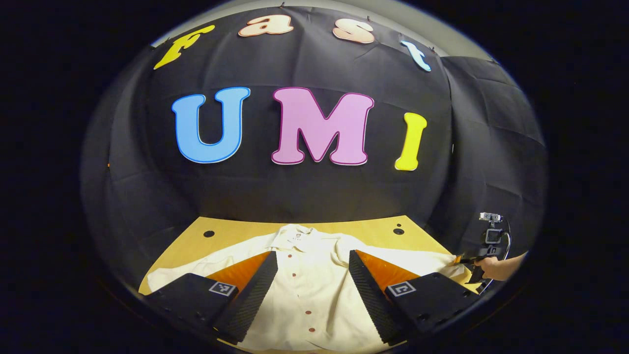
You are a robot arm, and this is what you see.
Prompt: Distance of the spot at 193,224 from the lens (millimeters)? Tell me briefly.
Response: Approximately 587 mm.

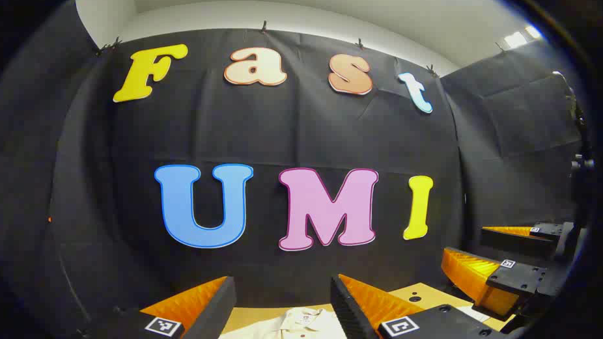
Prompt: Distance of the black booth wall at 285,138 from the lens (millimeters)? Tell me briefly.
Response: Approximately 685 mm.

